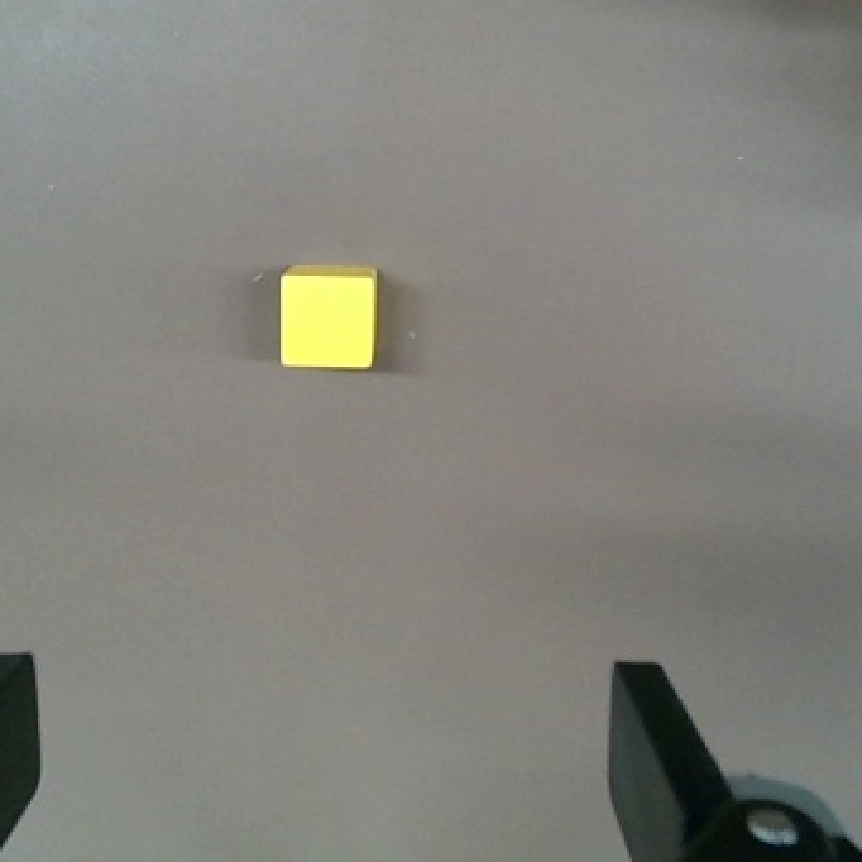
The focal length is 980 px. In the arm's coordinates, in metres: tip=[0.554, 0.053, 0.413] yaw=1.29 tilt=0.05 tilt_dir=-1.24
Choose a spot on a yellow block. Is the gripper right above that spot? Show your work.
Yellow block: at (327, 302)
Going straight down, the gripper lands at: (404, 327)
Offset right in the image ~ -0.039 m
Offset up in the image ~ 0.021 m
Image right, in the arm's axes = (cos(yaw), sin(yaw)) = (cos(1.29), sin(1.29)) = (0.277, 0.961)
Image up, in the arm's axes = (-sin(yaw), cos(yaw)) = (-0.961, 0.277)
Move = offset right * image right + offset up * image up = -0.039 * (0.277, 0.961) + 0.021 * (-0.961, 0.277) = (-0.031, -0.032) m
Target = tip + move = (0.554, 0.053) + (-0.031, -0.032) = (0.523, 0.021) m
Length of the move = sqrt((-0.031)**2 + (-0.032)**2) = 0.045 m
Lined up (within 0.02 m)? 0.045 >= 0.02, so no
